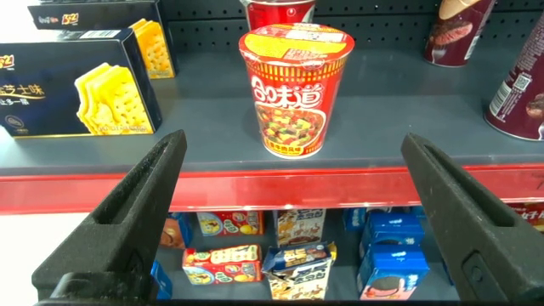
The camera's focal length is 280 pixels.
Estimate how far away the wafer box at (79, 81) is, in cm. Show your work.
Actual span ≈ 10.2 cm
Opposite edges: (78, 31), (81, 135)
Apparent span = √((81 − 78)² + (135 − 31)²) = 104 px
Distance from the camera = focal length × actual span ÷ apparent span = 280 × 10.2 ÷ 104 = 27.5 cm
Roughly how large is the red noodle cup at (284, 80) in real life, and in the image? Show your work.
Actual span ≈ 11.2 cm
Opposite edges: (264, 145), (303, 24)
Apparent span = √((303 − 264)² + (145 − 24)²) = 127 px
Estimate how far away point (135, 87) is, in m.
0.256
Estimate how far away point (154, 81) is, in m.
0.379
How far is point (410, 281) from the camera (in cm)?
46.7
